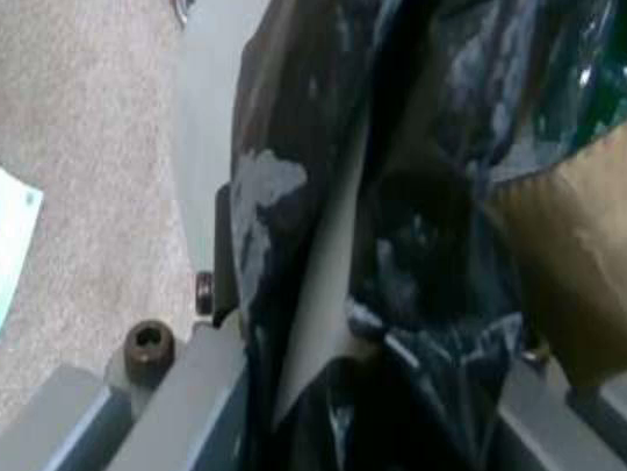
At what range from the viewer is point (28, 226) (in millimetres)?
404

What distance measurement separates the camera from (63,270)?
44.1cm

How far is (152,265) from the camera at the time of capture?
1.759ft

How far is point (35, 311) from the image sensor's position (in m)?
0.42

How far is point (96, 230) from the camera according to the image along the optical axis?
0.47m

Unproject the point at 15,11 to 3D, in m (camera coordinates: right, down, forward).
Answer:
(-0.225, -0.127, 0.395)

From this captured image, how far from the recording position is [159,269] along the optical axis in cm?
55.0

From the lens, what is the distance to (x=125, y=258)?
505mm

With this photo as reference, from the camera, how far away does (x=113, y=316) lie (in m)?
0.49

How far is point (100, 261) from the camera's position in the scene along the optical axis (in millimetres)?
475
